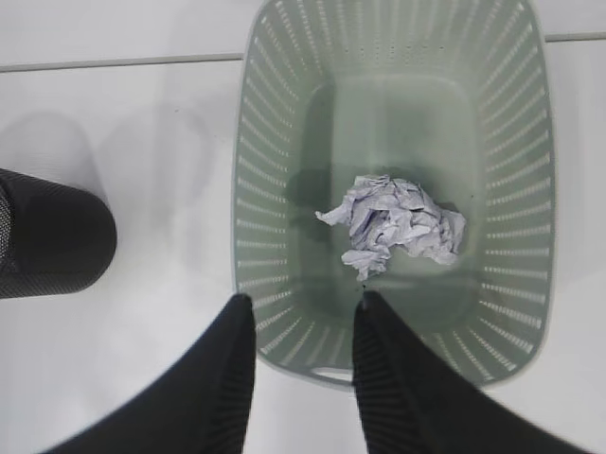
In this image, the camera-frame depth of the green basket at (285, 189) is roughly 12.6 in.
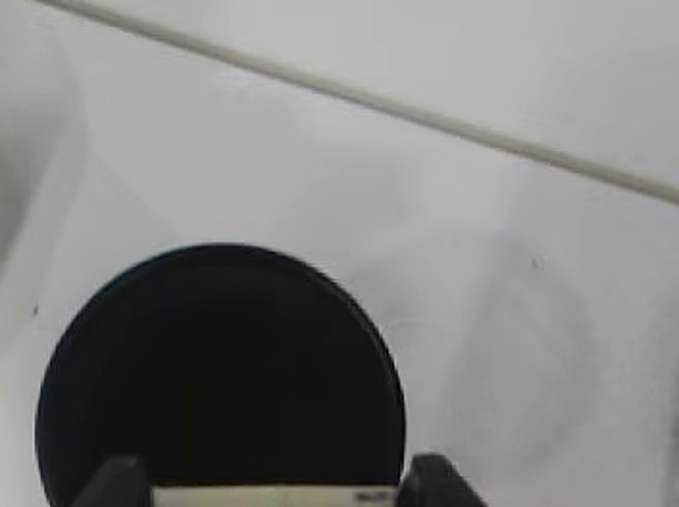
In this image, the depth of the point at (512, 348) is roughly 12.9 in.
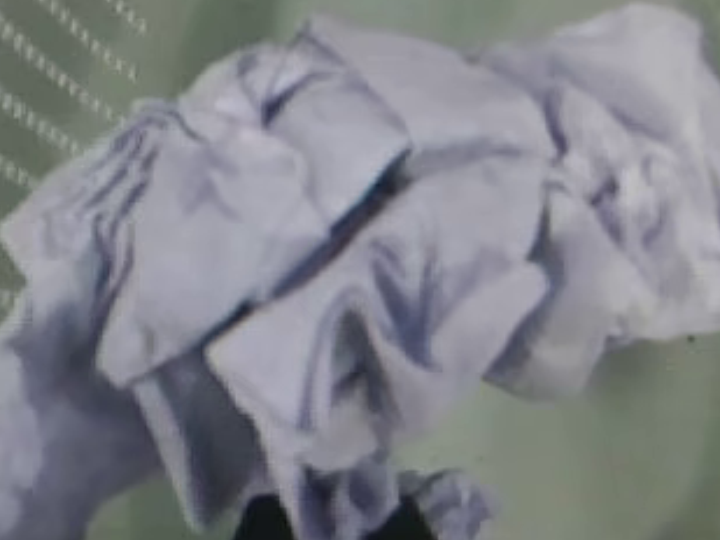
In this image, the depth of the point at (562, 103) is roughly 4.3 in.
